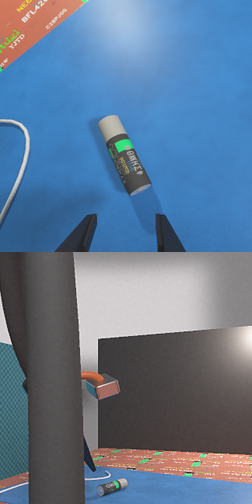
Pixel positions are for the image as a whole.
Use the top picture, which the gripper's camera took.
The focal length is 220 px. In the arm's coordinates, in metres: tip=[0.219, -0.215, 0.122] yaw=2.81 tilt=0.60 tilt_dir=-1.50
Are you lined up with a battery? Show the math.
Battery: at (124, 155)
Going straight down, the gripper lands at: (149, 214)
Gap right in the image ≈ -0.017 m
Gap up in the image ≈ 0.046 m
Image right, in the arm's axes = (cos(yaw), sin(yaw)) = (cos(2.81), sin(2.81)) = (-0.946, 0.326)
Image up, in the arm's axes = (-sin(yaw), cos(yaw)) = (-0.326, -0.946)
Move = gap right · image right + gap up · image up = -0.017 · (-0.946, 0.326) + 0.046 · (-0.326, -0.946) = (0.001, -0.049) m
Goal = tip + move = (0.219, -0.215) + (0.001, -0.049) = (0.220, -0.264) m
Distance to move = √(0.001² + (-0.049)²) = 0.049 m
Lined up (within 0.02 m)? 0.049 ≥ 0.02, so no
